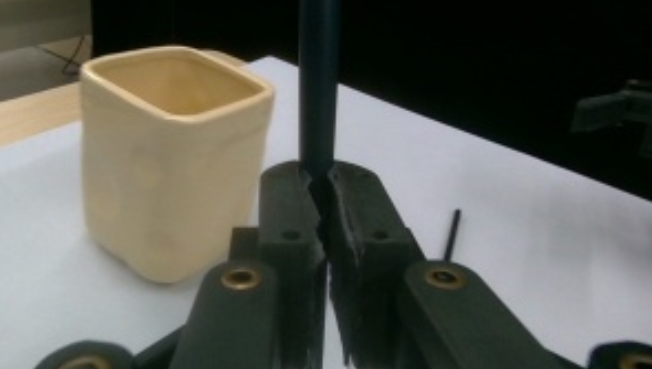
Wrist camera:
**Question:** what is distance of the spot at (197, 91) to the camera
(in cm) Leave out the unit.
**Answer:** 29.3

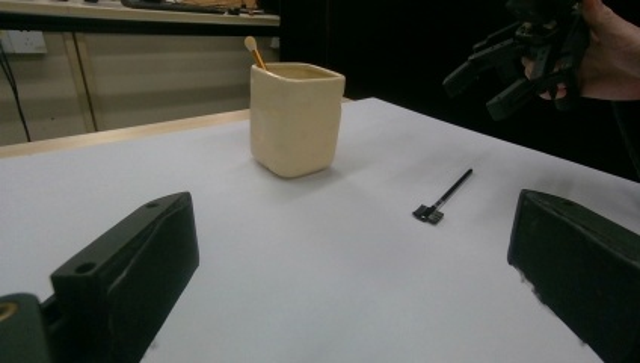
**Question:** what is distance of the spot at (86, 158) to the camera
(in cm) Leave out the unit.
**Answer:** 35.9

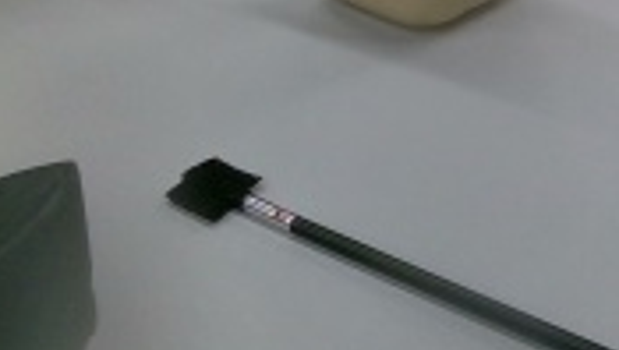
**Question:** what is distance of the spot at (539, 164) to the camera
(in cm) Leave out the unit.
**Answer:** 26.6

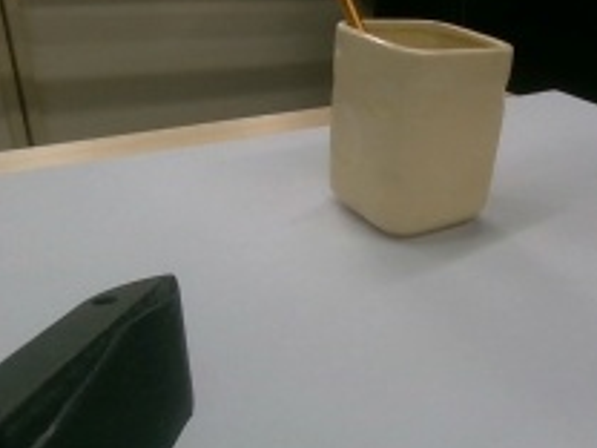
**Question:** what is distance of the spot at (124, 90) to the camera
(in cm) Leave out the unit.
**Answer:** 161.2

